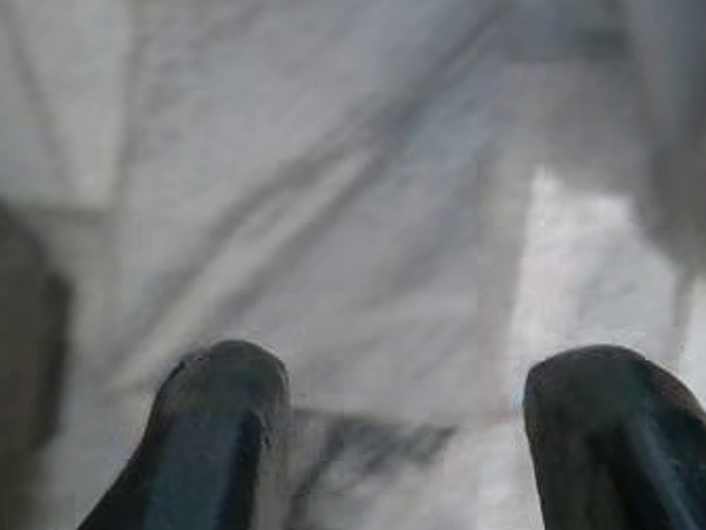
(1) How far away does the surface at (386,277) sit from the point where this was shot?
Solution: 62.8 cm
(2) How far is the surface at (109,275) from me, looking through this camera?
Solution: 65.7 cm
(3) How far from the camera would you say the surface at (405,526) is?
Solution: 61.4 cm
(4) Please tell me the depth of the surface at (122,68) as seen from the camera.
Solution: 66.7 cm
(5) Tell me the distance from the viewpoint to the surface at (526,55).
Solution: 62.6 cm
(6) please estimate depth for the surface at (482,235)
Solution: 62.1 cm
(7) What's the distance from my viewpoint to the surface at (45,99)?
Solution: 67.4 cm
